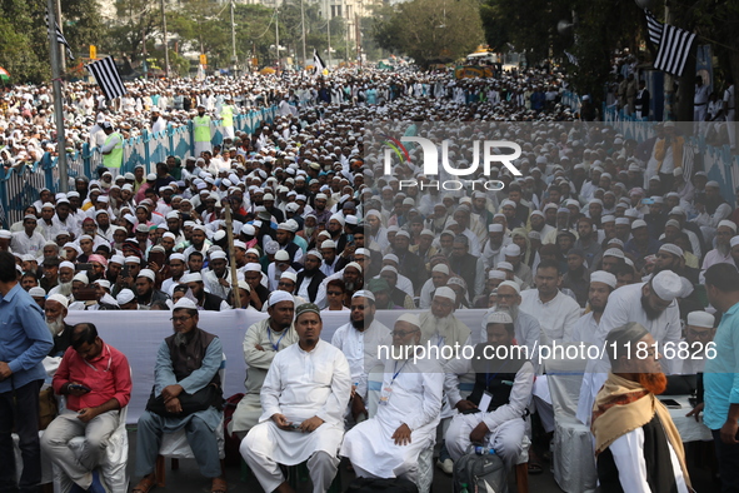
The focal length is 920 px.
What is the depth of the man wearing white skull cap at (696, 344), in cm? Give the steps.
Edges: (699, 310), (695, 374)
Real size ≈ 37.4 cm
Apparent size = √((699 - 695)² + (374 - 310)²) = 64 px
Distance from the camera = focal length · real size / apparent size = 920 · 37.4 / 64 = 537.6 cm
